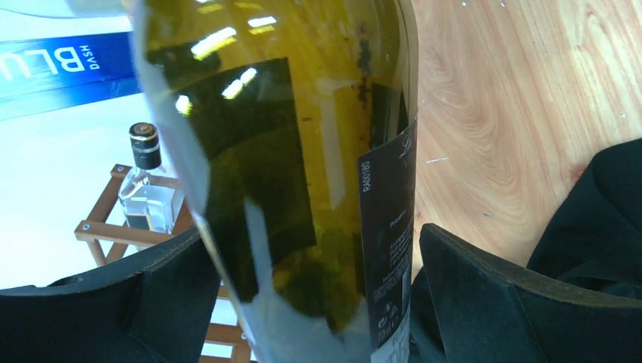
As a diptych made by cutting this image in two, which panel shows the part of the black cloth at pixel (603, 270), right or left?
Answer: right
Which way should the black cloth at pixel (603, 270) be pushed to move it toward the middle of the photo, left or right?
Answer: left
